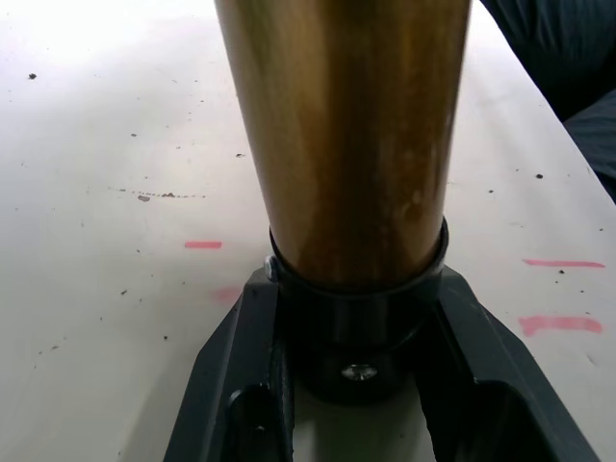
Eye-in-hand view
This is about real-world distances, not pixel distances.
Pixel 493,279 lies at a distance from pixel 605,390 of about 3 centimetres.
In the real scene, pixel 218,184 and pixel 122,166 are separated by 4 centimetres, point to point.
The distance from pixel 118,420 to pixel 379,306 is 6 centimetres.
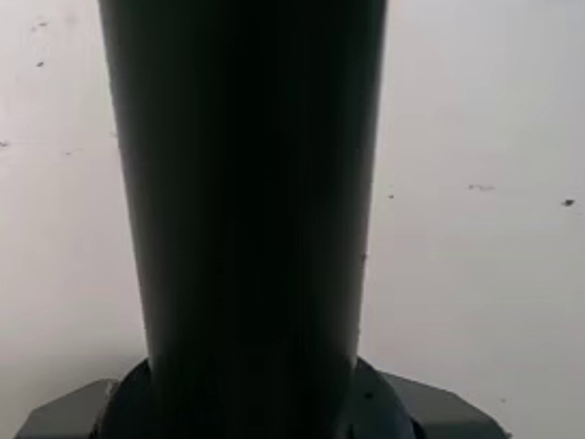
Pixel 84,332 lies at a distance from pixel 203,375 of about 5 centimetres.
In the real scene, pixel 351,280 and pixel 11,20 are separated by 12 centimetres, point to point.
